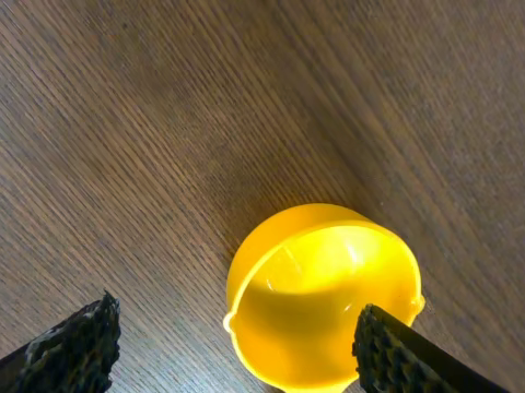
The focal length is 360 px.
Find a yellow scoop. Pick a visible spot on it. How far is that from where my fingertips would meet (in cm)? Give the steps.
Where the fingertips would meet: pixel (239, 322), depth ~ 9.5 cm
Yellow scoop: pixel (322, 263), depth ~ 14.2 cm
Forward = object depth - fingertip depth = 14.2 - 9.5 = 4.7 cm
Right of the fingertips ~ 3.2 cm
Down from the fingertips ~ -0.7 cm
Straight-line distance = sqrt(forward**2 + right**2 + down**2) = sqrt(4.7**2 + 3.2**2 + (-0.7)**2) = 5.7 cm
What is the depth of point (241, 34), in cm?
12.7
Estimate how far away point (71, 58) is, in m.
0.118
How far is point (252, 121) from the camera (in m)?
0.132
